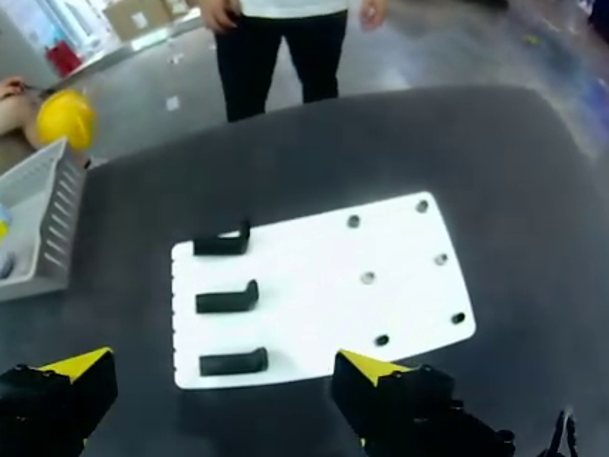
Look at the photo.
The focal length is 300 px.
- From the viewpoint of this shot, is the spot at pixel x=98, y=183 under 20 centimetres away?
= no
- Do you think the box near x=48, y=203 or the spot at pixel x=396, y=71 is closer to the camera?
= box near x=48, y=203
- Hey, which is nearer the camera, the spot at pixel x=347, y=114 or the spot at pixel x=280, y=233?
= spot at pixel x=280, y=233
